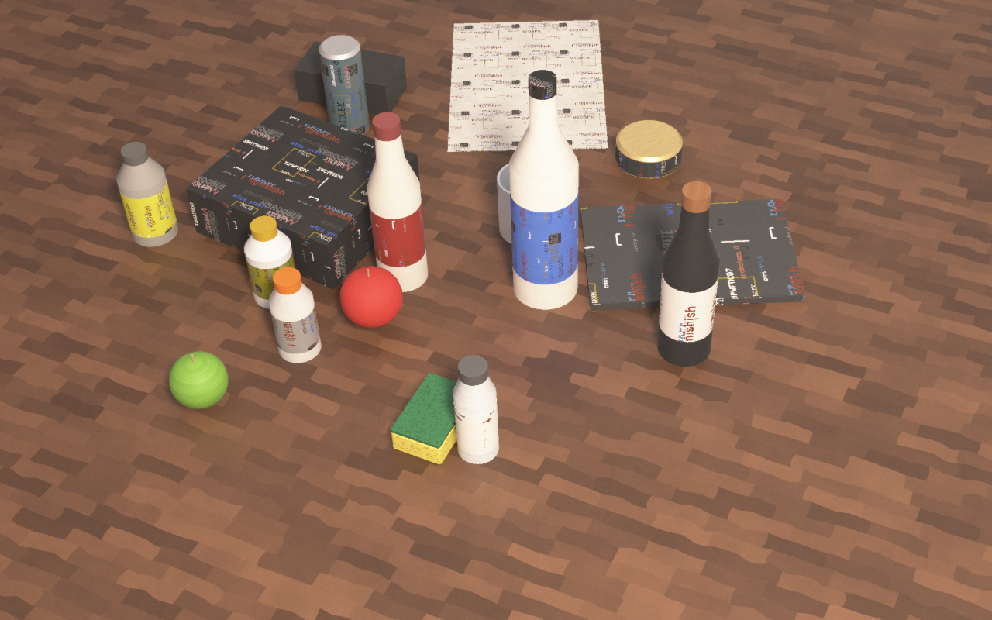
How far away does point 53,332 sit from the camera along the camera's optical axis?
1.693 m

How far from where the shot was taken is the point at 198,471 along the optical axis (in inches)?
60.51

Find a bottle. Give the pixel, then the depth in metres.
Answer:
[544,204], 1.577 metres

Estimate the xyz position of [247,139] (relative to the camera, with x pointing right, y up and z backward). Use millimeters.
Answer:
(-312, 214, -1821)

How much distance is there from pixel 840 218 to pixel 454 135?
20.24 inches

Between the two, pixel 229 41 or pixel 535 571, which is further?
pixel 229 41

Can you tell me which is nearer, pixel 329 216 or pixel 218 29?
pixel 329 216

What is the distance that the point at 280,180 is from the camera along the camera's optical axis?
176.2 cm

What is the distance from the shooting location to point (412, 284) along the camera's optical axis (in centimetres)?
171.6

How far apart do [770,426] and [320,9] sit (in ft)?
3.270

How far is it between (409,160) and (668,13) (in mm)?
550

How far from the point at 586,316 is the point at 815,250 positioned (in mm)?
298

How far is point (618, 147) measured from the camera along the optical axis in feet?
6.069

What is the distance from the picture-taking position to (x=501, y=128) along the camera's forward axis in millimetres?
1937

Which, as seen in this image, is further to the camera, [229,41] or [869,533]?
[229,41]

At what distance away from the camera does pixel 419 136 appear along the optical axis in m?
1.930

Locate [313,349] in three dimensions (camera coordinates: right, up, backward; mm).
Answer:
(-206, -44, -1641)

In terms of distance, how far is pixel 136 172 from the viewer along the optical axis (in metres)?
1.724
